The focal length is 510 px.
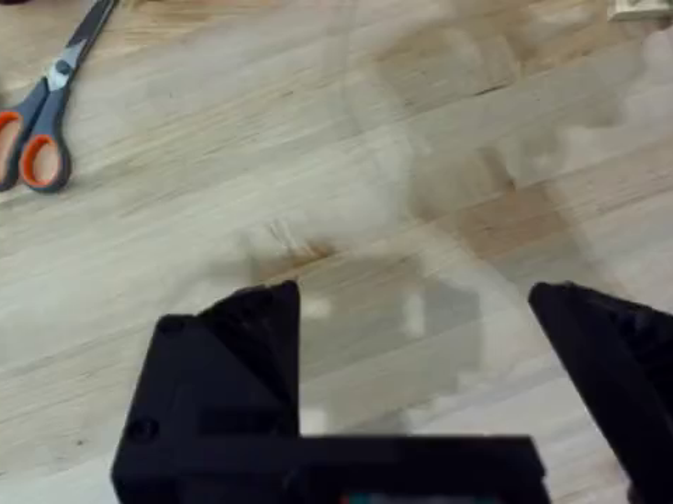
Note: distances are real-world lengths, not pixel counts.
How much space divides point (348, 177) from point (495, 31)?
0.612 feet

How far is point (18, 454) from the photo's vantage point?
395 mm

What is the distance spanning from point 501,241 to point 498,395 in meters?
0.13

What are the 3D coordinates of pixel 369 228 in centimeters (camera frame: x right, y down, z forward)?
(2.8, -2.0, 43.8)

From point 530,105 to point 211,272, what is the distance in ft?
1.02

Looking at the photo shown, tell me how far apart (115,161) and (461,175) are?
0.979ft

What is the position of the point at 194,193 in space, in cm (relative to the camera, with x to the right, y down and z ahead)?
(-12.2, -5.0, 43.0)

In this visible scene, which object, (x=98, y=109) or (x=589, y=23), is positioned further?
(x=589, y=23)

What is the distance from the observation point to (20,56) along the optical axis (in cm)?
43.1

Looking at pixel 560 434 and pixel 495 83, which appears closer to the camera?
pixel 560 434

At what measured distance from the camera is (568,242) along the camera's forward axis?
1.475 ft

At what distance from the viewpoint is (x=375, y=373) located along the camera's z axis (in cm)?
42.5

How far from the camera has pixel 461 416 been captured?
42.7 centimetres

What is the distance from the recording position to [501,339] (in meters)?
0.44

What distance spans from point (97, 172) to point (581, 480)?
1.566ft

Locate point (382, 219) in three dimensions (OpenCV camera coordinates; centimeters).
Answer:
(3.8, -2.8, 44.0)

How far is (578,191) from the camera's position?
0.46 metres

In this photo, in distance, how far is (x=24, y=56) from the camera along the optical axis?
432mm

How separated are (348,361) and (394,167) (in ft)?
0.56

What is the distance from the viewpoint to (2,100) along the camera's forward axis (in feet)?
1.40

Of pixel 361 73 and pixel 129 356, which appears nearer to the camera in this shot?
pixel 129 356
